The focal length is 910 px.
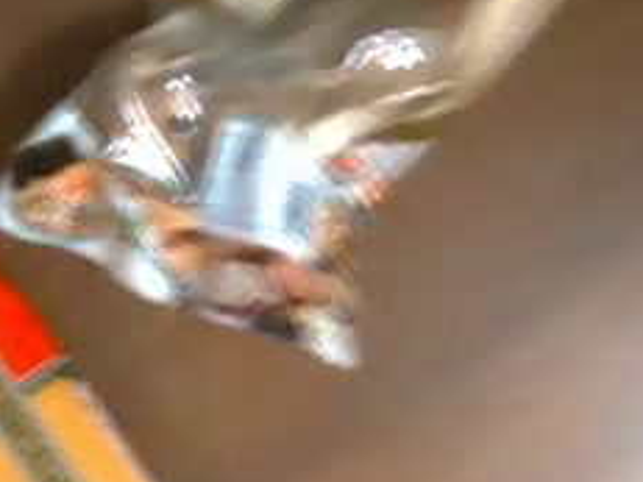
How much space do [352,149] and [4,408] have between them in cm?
15.6

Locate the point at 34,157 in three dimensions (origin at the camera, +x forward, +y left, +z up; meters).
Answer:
(0.313, 0.102, 0.030)

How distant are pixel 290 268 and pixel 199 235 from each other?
3.3 centimetres

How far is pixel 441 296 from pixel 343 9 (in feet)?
0.36

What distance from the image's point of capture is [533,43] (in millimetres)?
355

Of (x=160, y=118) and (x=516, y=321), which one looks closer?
(x=160, y=118)

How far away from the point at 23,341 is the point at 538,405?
193 mm

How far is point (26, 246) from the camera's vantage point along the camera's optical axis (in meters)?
0.35

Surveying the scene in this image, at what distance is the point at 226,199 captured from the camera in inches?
12.22

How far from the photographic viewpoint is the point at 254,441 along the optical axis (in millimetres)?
351

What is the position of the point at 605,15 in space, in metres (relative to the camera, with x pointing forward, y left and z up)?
(0.356, -0.098, 0.080)

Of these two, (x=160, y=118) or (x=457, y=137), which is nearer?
(x=160, y=118)

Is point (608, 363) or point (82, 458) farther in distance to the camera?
point (608, 363)

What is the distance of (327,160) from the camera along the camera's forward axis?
0.33 metres

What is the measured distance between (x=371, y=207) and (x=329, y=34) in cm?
6.7

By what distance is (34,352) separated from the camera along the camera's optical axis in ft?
1.06

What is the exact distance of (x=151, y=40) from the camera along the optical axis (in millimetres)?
309

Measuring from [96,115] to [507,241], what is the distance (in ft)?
0.52

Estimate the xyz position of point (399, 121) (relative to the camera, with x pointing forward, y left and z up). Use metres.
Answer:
(0.338, -0.026, 0.042)

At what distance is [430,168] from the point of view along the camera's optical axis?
35.4 cm

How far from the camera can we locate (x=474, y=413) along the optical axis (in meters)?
0.35
